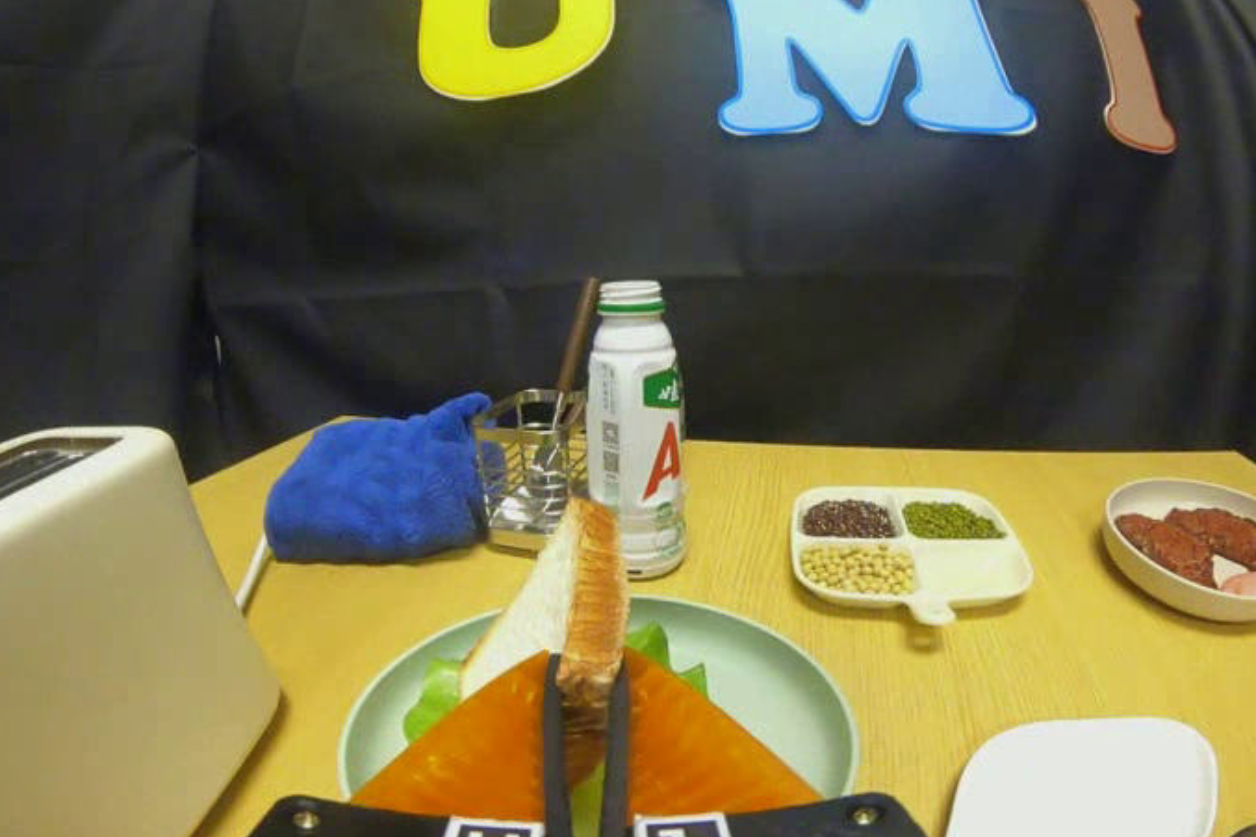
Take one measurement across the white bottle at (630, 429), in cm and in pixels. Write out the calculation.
Real size: about 5.8 cm
Opposite edges: (585, 430), (681, 428)
Size in the image = sqrt((681 - 585)^2 + (430 - 428)^2) = 96 px
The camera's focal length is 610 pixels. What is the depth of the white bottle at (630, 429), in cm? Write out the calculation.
Depth = focal length * real size / size in the image = 610 * 5.8 / 96 = 36.9 cm
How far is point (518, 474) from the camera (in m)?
0.430
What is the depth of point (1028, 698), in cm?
21.3
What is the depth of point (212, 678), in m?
0.190
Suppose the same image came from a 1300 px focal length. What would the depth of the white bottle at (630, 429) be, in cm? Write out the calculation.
Depth = focal length * real size / size in the image = 1300 * 5.8 / 96 = 78.5 cm
